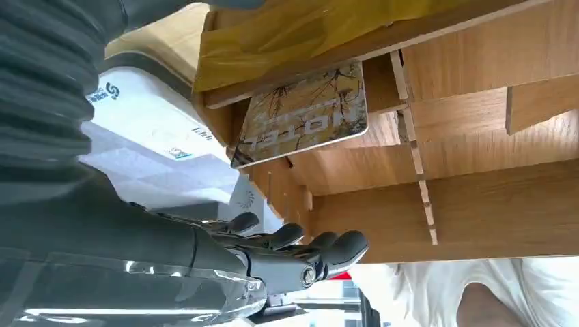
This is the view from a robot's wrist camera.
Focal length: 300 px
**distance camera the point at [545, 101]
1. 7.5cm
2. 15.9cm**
2

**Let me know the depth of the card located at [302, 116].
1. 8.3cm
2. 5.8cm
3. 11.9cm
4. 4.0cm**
3

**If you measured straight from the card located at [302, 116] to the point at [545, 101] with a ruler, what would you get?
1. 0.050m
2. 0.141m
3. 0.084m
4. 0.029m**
2

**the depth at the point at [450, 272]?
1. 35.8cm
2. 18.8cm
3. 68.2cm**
3

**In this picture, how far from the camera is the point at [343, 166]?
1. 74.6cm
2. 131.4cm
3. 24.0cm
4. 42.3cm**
3

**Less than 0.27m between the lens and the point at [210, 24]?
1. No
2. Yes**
2

